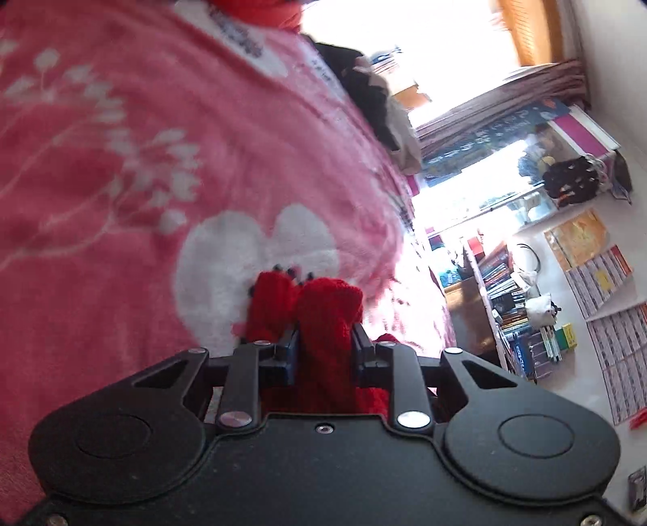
Is the distance from the camera to point (449, 248) greater than the distance to the pink blanket at (121, 182)?
Answer: yes
How far into the scene is point (449, 304), counting from the camera? Give it in meters.
Answer: 1.37 m, roughly.
How far off is the pink blanket at (121, 182) from point (373, 24)? Give it in meters.
Answer: My estimate is 3.49 m.
Please compare point (545, 62) and point (373, 24) and say which is nearer to the camera.
Answer: Point (545, 62) sits closer.
What's the distance from my viewpoint to point (551, 356)? Give it in meters.
Answer: 1.24 m.
In terms of distance to the camera, which is greater: point (386, 56) or point (497, 378)?
Answer: Point (386, 56) is further away.
Please give distance of point (386, 56) from point (497, 378). Give it in meters.
Answer: I'd say 3.56 m.
